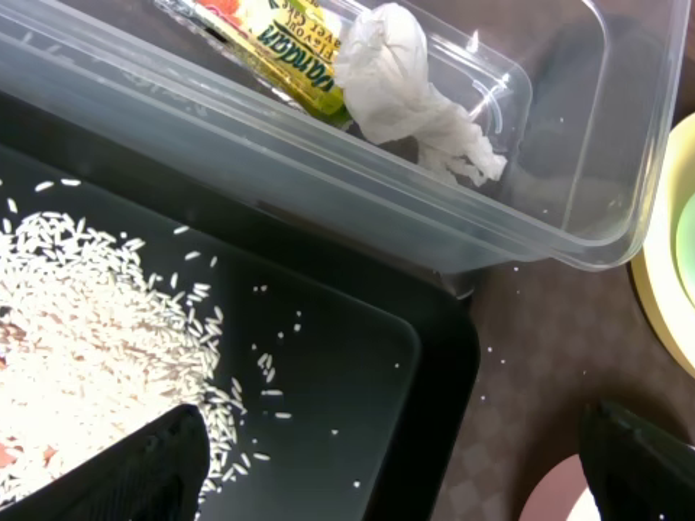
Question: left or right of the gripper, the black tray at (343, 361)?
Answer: left

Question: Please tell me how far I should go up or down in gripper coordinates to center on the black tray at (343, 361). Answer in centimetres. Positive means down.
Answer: 5.8

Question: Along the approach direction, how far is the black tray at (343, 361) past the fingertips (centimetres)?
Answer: 9.6

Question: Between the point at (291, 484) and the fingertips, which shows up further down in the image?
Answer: the point at (291, 484)

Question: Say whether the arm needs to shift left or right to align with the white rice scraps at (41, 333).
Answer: left

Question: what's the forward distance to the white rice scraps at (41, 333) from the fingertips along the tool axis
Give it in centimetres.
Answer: 7.4

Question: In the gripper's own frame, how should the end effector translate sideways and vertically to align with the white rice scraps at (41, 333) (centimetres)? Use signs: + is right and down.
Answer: (-13.0, 2.9)

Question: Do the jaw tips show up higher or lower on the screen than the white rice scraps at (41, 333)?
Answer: lower

